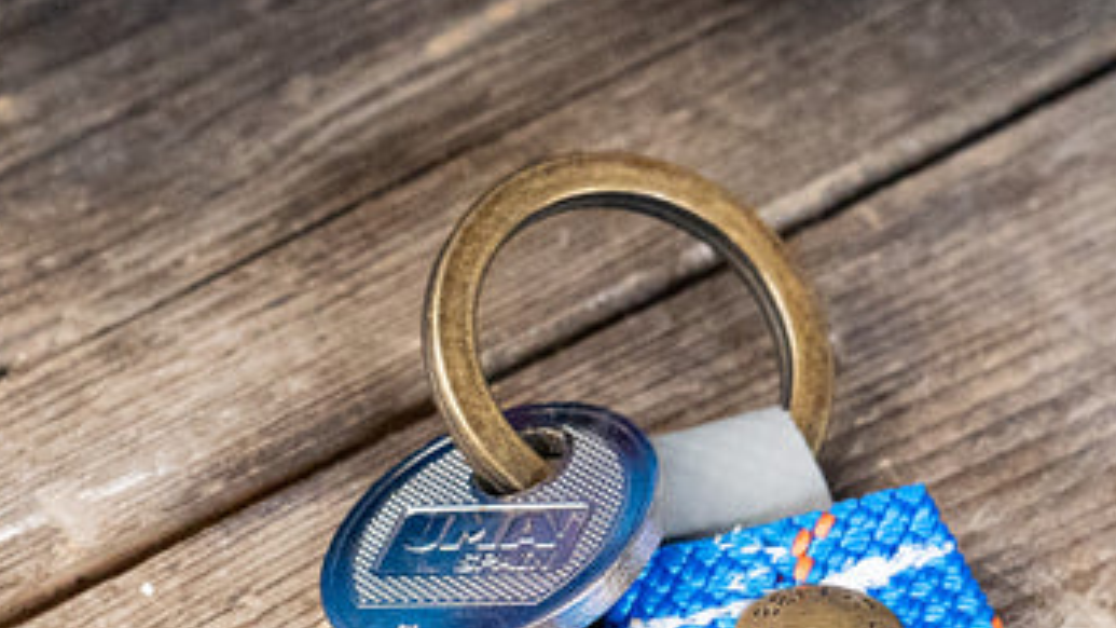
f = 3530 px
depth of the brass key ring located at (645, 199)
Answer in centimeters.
It's 25.6 cm away.

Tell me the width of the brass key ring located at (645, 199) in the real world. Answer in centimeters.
Around 2.7 cm, I'd say.

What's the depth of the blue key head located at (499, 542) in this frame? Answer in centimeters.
Roughly 24.7 cm.

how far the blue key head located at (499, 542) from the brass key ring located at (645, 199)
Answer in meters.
It's about 0.028 m.

